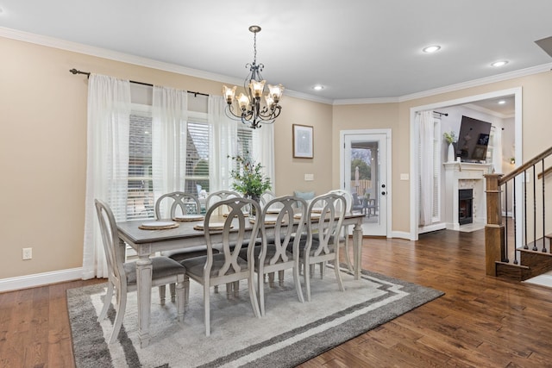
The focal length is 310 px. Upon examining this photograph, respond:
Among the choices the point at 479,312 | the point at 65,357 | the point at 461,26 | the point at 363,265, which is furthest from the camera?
the point at 363,265

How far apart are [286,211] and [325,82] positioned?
298 cm

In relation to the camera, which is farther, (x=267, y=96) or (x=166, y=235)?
(x=267, y=96)

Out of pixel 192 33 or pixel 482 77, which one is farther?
pixel 482 77

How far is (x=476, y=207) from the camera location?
7.81 metres

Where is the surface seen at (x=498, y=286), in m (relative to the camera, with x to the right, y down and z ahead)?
(2.36, 1.09, 3.27)

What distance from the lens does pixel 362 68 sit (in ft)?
14.2

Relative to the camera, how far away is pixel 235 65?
4.16 metres

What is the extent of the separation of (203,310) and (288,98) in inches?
153

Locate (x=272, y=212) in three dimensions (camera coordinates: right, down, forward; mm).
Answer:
(-33, 308, 3346)

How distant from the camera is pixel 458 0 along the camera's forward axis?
2.66 m

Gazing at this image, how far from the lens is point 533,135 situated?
4.26 metres

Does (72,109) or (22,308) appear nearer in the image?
(22,308)

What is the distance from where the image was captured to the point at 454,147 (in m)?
7.04

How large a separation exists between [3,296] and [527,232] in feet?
20.8

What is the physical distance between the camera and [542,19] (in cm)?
297

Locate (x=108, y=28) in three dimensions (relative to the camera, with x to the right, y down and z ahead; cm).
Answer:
(-169, -157, 312)

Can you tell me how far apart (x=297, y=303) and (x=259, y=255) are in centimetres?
57

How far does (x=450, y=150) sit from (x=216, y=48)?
570 centimetres

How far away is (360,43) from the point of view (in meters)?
3.50

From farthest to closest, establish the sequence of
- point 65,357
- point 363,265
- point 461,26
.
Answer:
1. point 363,265
2. point 461,26
3. point 65,357

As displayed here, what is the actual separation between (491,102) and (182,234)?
7.43 metres

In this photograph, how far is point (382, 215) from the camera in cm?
596
